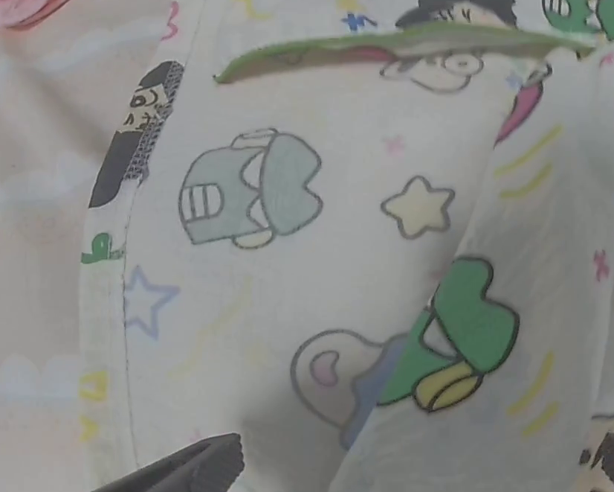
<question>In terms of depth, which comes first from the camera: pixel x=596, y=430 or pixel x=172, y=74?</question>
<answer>pixel x=596, y=430</answer>
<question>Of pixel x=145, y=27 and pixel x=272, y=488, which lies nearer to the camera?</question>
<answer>pixel x=272, y=488</answer>
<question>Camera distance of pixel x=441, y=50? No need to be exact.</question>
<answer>~5 inches</answer>
